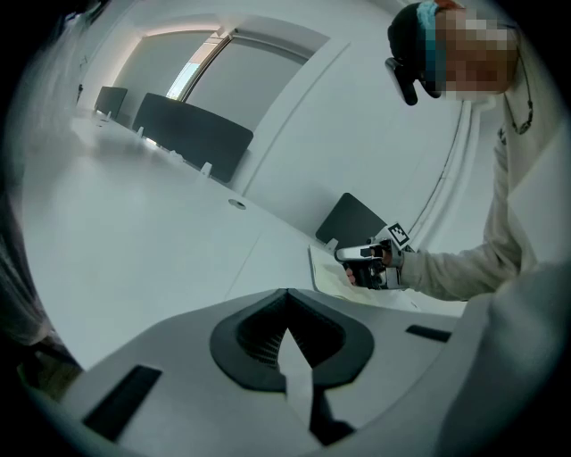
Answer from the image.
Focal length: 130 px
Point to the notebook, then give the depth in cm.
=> column 327, row 273, 39.9 centimeters
